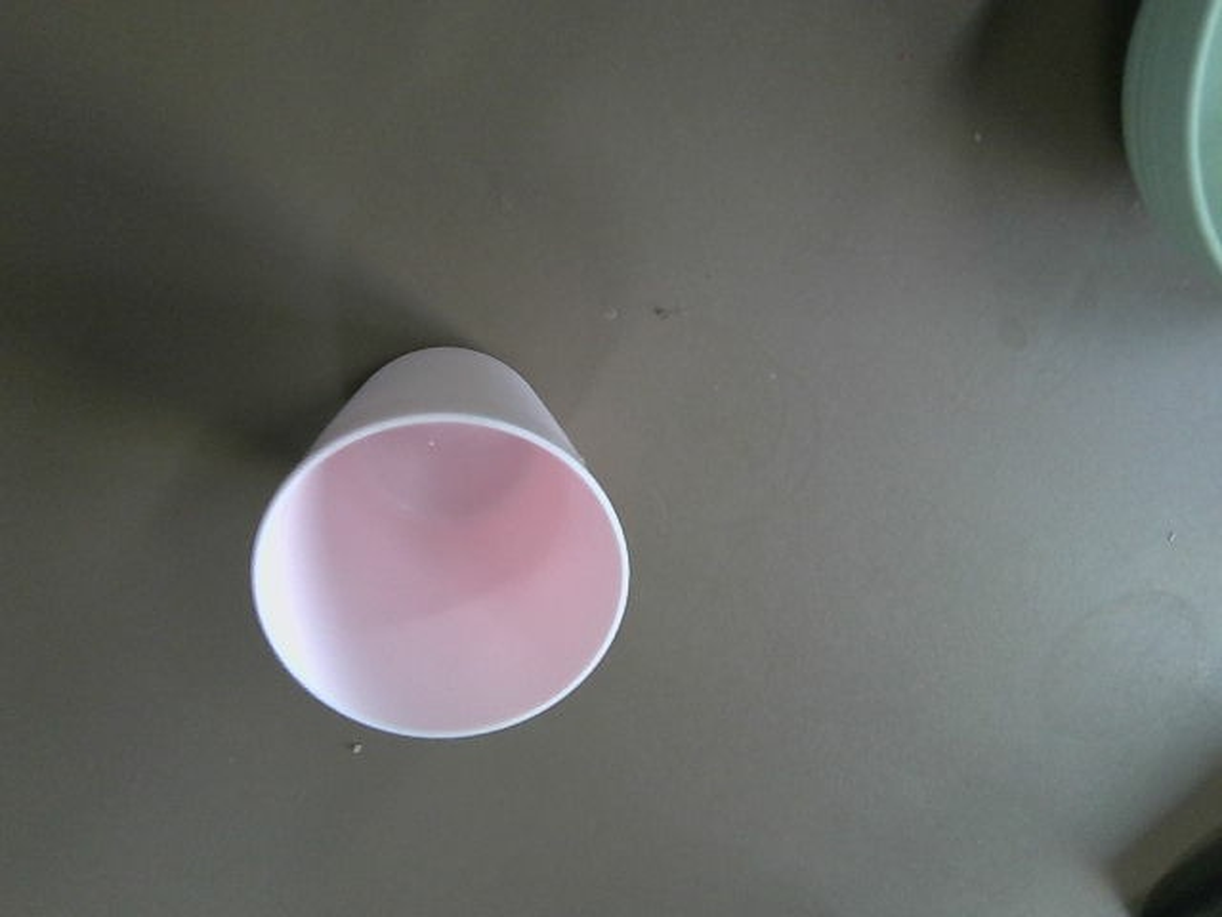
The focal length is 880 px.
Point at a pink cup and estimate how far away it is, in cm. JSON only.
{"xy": [440, 564], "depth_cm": 25.1}
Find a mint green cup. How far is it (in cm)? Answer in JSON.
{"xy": [1173, 65], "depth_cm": 20.6}
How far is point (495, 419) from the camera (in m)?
0.173
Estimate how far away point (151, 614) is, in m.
0.263
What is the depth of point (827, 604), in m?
0.303
